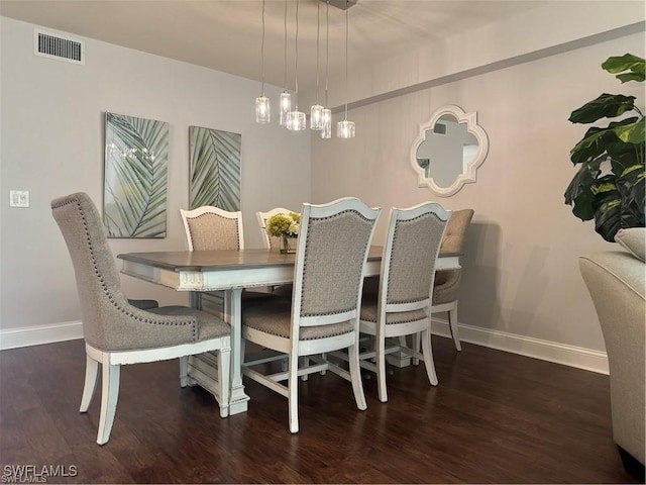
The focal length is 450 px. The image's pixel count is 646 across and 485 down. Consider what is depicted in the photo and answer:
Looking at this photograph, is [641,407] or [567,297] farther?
[567,297]

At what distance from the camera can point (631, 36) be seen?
2910 mm

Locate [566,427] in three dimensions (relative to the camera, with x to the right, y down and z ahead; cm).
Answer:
(114, 87, 213)

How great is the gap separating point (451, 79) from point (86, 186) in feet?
10.5

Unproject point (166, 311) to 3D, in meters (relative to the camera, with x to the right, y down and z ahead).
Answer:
(-0.79, 0.35, 2.27)

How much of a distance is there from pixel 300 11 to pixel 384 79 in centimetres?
125

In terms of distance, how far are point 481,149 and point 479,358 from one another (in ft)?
5.47

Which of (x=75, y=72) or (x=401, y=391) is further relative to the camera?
(x=75, y=72)

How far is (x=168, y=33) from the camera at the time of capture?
3.66 meters

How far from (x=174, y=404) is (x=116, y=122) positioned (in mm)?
2622

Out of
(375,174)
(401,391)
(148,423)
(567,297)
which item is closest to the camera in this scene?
(148,423)

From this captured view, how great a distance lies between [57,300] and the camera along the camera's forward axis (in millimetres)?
3680

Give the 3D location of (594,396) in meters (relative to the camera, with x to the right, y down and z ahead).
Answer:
(1.52, 0.86, 2.54)

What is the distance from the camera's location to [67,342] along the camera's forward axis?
11.9 feet

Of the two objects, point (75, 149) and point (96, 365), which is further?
point (75, 149)

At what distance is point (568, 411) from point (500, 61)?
248 centimetres

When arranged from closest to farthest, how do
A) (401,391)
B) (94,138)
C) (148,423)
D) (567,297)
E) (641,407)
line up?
(641,407) < (148,423) < (401,391) < (567,297) < (94,138)

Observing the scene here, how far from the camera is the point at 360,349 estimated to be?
11.0ft

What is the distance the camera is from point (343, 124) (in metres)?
3.33

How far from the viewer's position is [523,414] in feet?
7.45

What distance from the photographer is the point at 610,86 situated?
2.99m

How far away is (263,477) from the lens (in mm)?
1669

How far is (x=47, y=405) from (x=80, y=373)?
55cm
